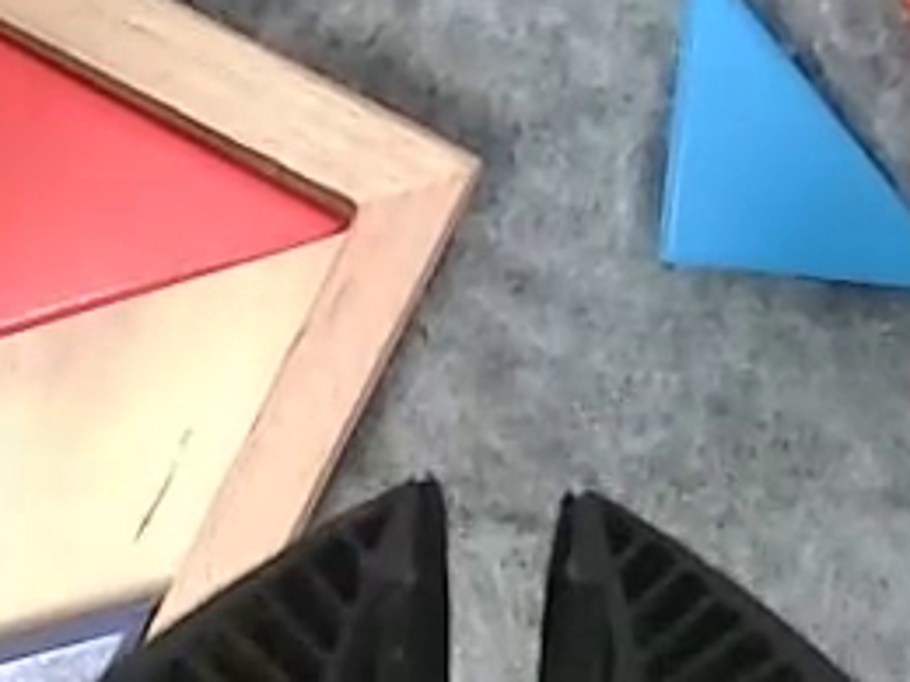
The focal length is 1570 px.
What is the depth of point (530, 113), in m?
0.180
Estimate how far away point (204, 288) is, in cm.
18.1
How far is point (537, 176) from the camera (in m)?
0.180
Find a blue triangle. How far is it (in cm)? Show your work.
Location: (775, 187)
Edges: (662, 256), (836, 115)
Apparent size = sqrt((836 - 662)^2 + (256 - 115)^2) = 224 px
Real size ≈ 2.4 cm
Depth = focal length * real size / apparent size = 1570 * 2.4 / 224 = 16.8 cm
